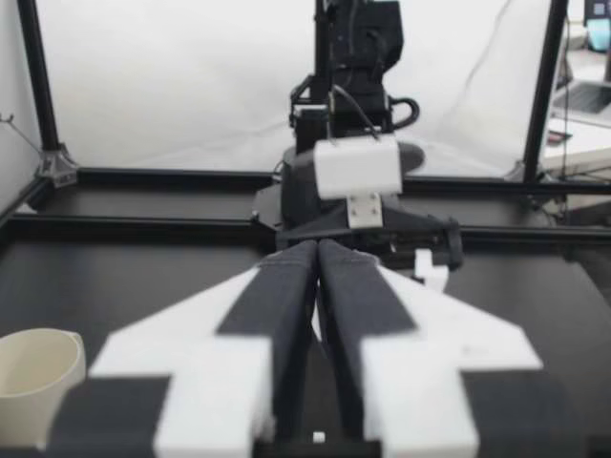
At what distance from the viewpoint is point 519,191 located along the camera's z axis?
2.852 feet

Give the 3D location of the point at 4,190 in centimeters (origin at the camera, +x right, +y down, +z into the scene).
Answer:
(-38.2, -4.2, 72.6)

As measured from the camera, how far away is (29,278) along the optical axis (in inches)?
25.91

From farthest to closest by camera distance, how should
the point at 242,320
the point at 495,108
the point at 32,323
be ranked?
the point at 495,108
the point at 32,323
the point at 242,320

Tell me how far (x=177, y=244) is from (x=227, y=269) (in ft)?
0.287

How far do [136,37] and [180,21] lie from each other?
6.5 cm

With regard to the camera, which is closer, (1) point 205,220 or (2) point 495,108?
(1) point 205,220

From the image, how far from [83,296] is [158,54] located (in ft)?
1.246

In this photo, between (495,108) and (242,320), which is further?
(495,108)

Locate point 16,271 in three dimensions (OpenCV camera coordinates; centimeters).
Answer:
(-33.7, 5.1, 66.6)

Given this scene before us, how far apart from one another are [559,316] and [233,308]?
1.963ft

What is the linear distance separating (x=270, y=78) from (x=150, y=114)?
0.595ft

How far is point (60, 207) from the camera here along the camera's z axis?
77.1 cm

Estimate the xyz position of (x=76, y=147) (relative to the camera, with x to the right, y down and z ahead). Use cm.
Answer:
(-35.9, -11.3, 88.3)

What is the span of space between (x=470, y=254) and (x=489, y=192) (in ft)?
0.575

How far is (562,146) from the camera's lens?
1.045 metres

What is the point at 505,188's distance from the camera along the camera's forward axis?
2.846 ft

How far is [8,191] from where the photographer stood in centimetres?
73.4

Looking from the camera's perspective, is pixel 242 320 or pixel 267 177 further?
pixel 267 177

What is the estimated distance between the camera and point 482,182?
0.866 m

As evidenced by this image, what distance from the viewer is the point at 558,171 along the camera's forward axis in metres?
1.009

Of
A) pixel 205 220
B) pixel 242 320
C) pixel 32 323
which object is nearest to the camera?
pixel 242 320

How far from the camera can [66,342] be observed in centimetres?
46.3
